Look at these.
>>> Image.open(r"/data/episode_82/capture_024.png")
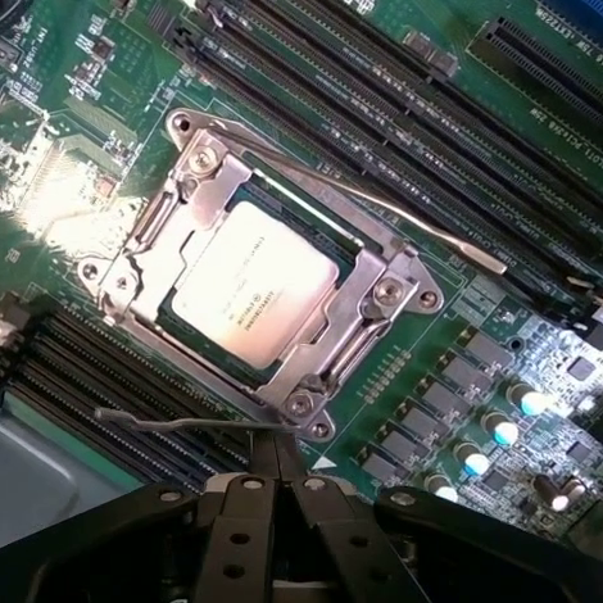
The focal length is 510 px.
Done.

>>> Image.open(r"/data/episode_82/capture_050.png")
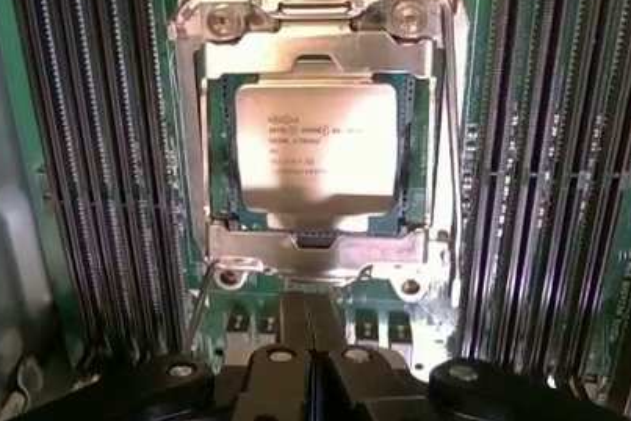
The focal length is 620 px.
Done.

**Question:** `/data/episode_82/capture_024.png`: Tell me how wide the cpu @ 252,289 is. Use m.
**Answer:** 0.037 metres

